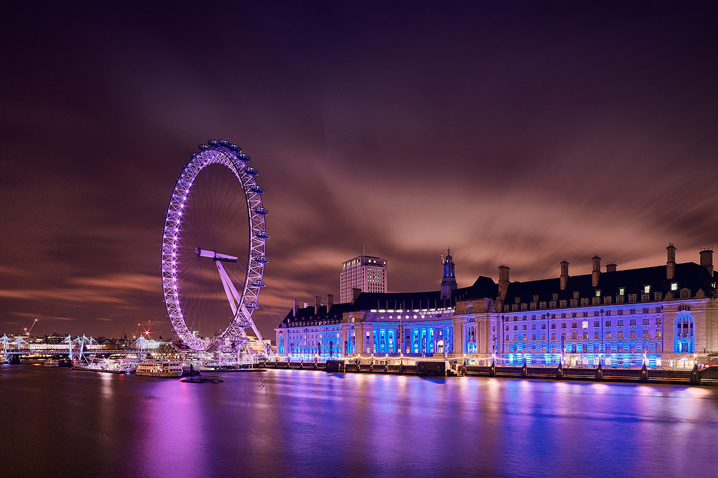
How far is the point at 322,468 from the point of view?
27.3m

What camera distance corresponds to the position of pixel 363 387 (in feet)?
258

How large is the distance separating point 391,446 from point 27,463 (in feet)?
67.0

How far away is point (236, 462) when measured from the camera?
2856 centimetres

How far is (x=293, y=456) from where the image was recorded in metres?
30.2

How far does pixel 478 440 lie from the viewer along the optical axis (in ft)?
114

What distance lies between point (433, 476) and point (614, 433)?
1814 cm

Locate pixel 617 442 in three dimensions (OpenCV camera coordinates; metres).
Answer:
(16.23, 12.78, 34.00)

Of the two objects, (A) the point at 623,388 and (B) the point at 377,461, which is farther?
(A) the point at 623,388

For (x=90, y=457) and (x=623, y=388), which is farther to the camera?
(x=623, y=388)

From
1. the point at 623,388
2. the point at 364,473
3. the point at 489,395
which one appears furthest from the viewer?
the point at 623,388

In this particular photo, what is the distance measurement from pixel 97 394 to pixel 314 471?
59.5 metres

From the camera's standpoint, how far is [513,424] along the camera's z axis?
40938 millimetres

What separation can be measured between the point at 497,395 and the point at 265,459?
1591 inches

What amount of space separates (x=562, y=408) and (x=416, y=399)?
16.1 m

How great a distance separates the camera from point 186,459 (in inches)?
1160

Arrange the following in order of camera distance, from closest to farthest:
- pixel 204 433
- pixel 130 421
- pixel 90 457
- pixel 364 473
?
pixel 364 473 < pixel 90 457 < pixel 204 433 < pixel 130 421

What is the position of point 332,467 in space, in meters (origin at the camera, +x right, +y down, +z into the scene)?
(-1.34, 11.56, 27.38)

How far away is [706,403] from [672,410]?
8.32 m

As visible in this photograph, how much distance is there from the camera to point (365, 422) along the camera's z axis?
42.6 m

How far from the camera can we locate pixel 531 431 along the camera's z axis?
37719 mm

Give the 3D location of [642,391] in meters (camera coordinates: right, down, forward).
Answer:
(36.46, 19.60, 69.75)

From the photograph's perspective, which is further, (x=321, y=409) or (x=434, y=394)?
(x=434, y=394)
